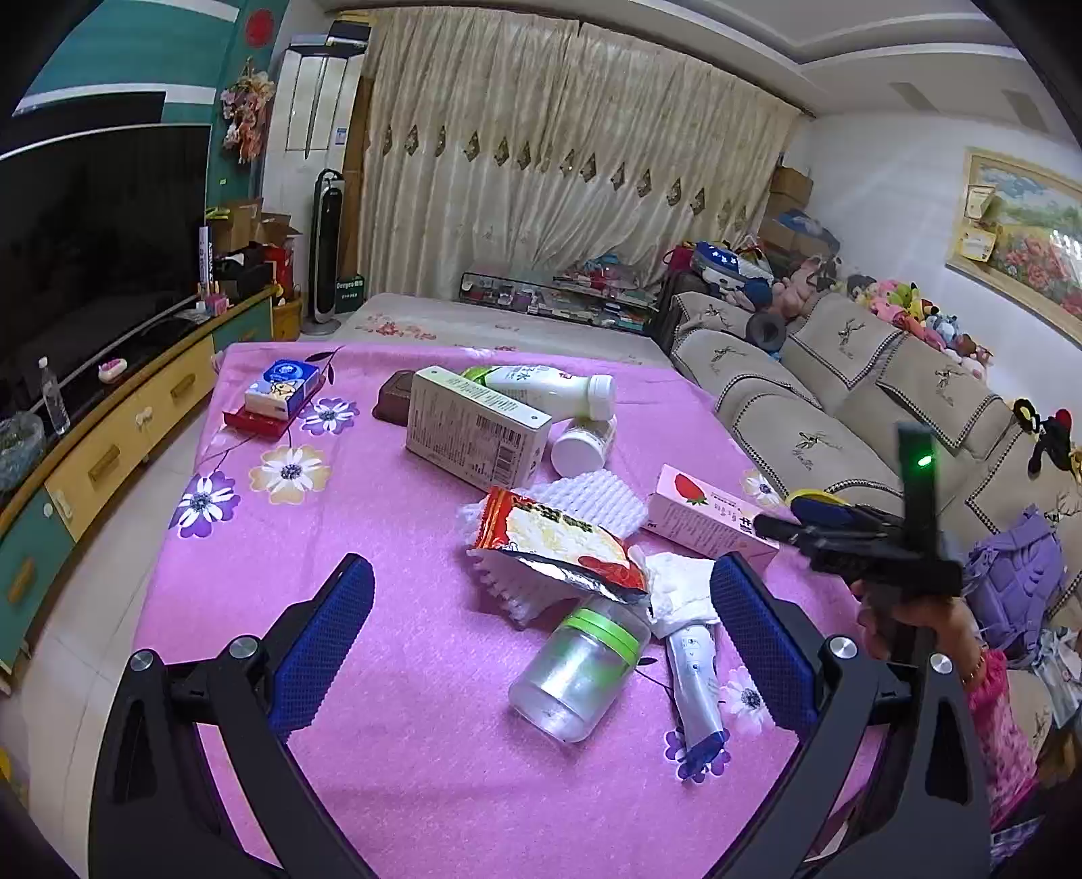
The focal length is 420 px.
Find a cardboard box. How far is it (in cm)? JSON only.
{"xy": [486, 437], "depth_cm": 32.0}
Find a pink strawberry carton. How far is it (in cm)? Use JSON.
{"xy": [693, 514], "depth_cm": 32.1}
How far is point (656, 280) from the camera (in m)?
2.750
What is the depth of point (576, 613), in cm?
21.4
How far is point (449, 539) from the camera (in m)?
0.294
